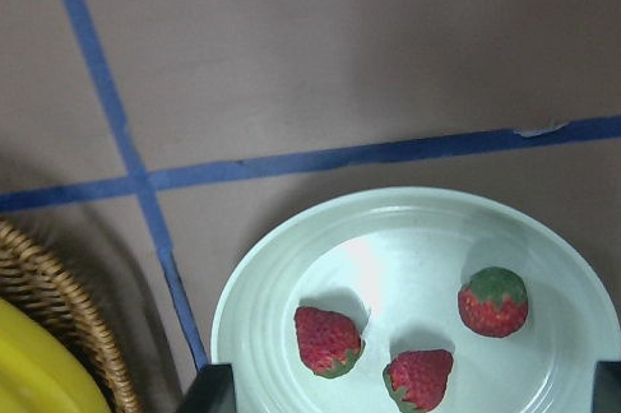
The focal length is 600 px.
(1) lateral offset of the strawberry located at (494,305) from the gripper fingers?
Solution: 4 cm to the right.
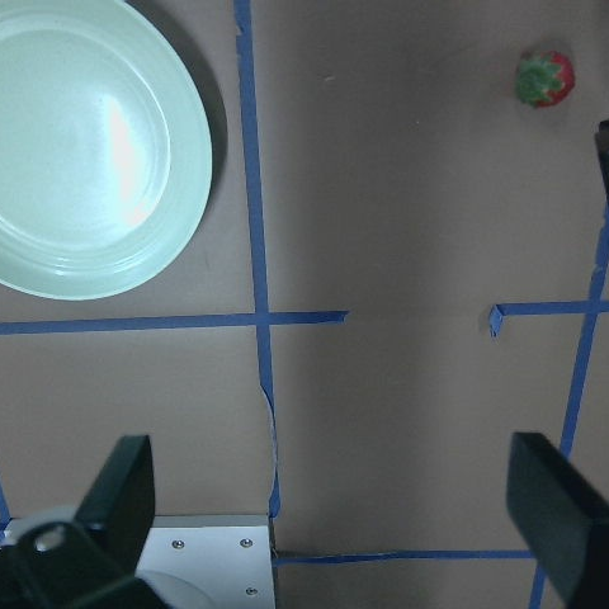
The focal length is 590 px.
(2) lateral offset of the strawberry located at (546,76) from the gripper fingers?
Solution: 13 cm to the right.
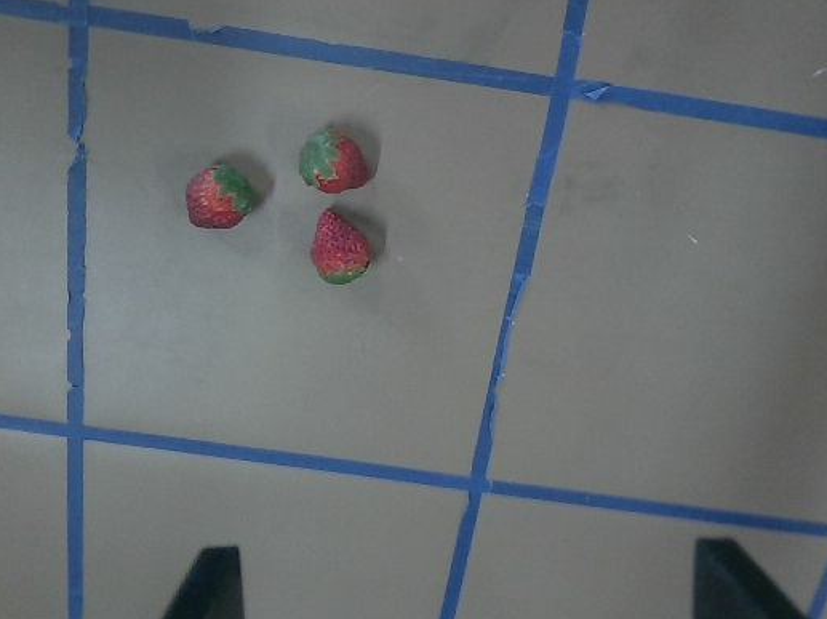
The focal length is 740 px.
(3) lateral offset of the strawberry located at (343,258) from the gripper fingers?
Solution: 5 cm to the left.
